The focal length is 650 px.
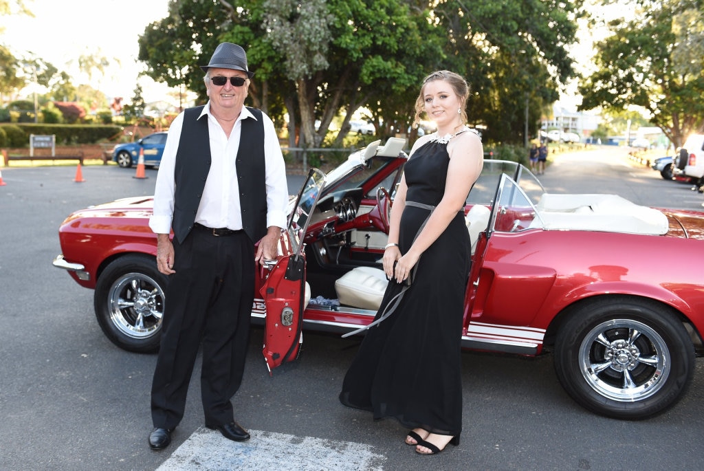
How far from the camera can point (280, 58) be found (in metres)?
21.0

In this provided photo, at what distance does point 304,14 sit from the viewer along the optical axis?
18.4 meters

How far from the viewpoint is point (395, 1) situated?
20562 millimetres

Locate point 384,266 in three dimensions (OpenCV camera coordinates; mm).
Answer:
(168, 160, 3330)

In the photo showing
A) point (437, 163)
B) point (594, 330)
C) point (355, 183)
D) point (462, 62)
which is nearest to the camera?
point (437, 163)

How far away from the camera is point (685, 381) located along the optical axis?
11.9 ft

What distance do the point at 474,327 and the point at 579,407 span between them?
81 centimetres

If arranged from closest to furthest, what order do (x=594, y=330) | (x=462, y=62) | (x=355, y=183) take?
1. (x=594, y=330)
2. (x=355, y=183)
3. (x=462, y=62)

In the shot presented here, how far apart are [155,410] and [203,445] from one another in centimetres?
31

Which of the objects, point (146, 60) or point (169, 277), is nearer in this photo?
point (169, 277)

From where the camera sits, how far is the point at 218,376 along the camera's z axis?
3414 mm

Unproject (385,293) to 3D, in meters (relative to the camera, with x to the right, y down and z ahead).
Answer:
(0.18, 0.31, 3.42)

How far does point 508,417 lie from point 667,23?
34148mm

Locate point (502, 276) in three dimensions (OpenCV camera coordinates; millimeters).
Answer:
(888, 243, 3801)

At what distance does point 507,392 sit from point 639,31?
34133 millimetres

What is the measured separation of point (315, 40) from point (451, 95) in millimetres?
16223

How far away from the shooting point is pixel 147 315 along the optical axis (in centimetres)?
462

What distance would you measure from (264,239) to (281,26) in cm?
1651

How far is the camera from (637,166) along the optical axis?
1459 inches

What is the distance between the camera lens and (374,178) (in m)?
5.00

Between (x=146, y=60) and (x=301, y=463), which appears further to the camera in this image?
(x=146, y=60)

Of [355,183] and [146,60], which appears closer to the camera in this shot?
[355,183]

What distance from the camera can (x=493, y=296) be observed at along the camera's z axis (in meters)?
3.83
